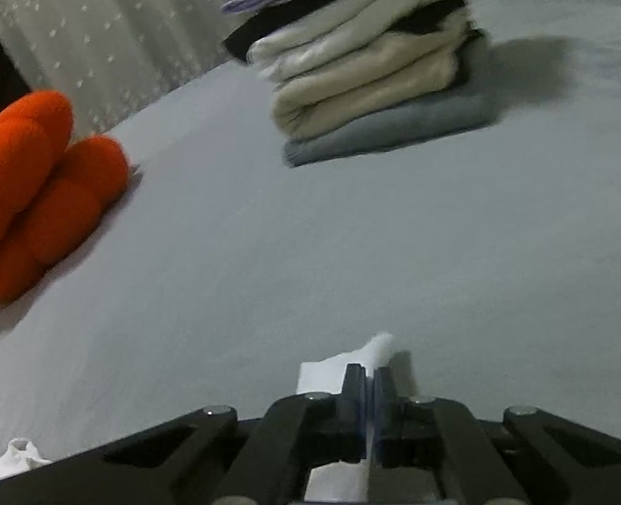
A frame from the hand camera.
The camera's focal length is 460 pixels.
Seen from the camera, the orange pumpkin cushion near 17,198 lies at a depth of 21.8 inches.
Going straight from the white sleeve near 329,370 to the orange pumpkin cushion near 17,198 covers 22.0 inches.
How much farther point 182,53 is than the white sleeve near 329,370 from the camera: 80.6 inches.
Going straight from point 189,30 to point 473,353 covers 96.2 inches.
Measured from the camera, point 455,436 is 3.1 inches away.
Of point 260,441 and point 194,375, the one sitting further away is point 194,375.
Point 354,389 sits 4.5 inches from the camera.
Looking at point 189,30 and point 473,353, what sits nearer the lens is point 473,353.
